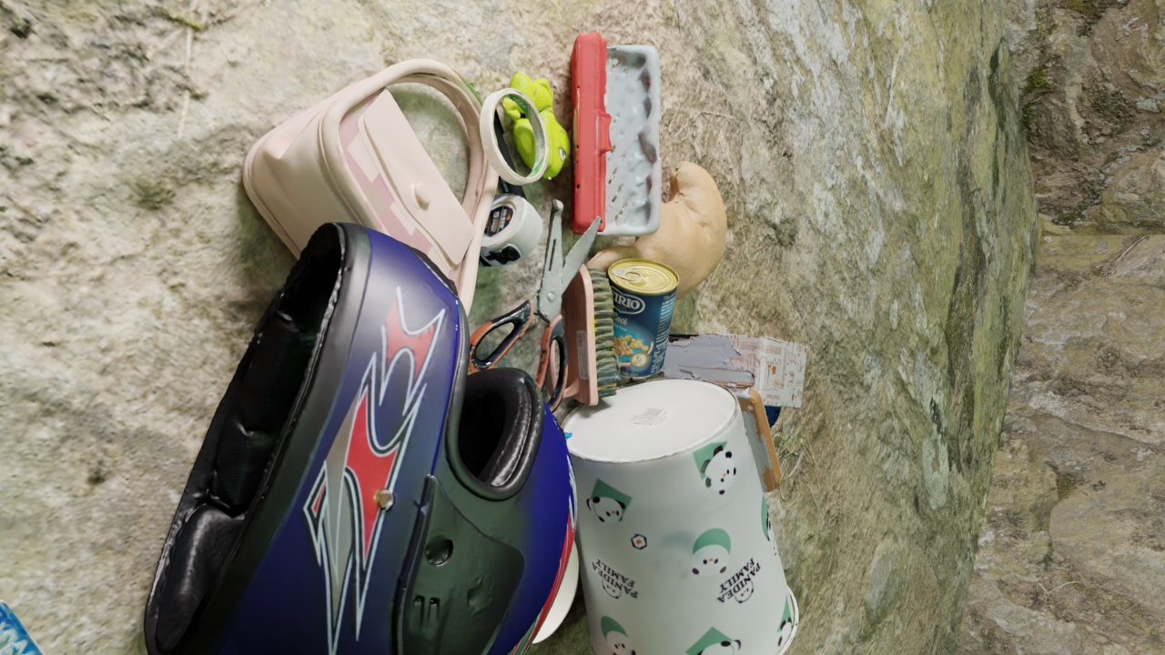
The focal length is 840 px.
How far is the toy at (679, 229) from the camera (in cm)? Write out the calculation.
Opposite edges: (700, 166), (602, 270)
Physical size ≈ 16.7 cm
Size in the image = √((700 - 602)² + (270 - 166)²) = 143 px
Distance from the camera = focal length × physical size / size in the image = 840 × 16.7 / 143 = 98.1 cm
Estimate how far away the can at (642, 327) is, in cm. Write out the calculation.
Opposite edges: (638, 258), (650, 376)
Physical size ≈ 12.9 cm
Size in the image = √((650 - 638)² + (376 - 258)²) = 119 px
Distance from the camera = focal length × physical size / size in the image = 840 × 12.9 / 119 = 91.1 cm
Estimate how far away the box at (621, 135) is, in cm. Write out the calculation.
Opposite edges: (616, 46), (616, 236)
Physical size ≈ 19.7 cm
Size in the image = 236 - 46 = 190 px
Distance from the camera = focal length × physical size / size in the image = 840 × 19.7 / 190 = 87.1 cm
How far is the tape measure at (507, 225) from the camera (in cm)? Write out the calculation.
Opposite edges: (507, 193), (507, 265)
Physical size ≈ 6.6 cm
Size in the image = 265 - 193 = 72 px
Distance from the camera = focal length × physical size / size in the image = 840 × 6.6 / 72 = 77.0 cm
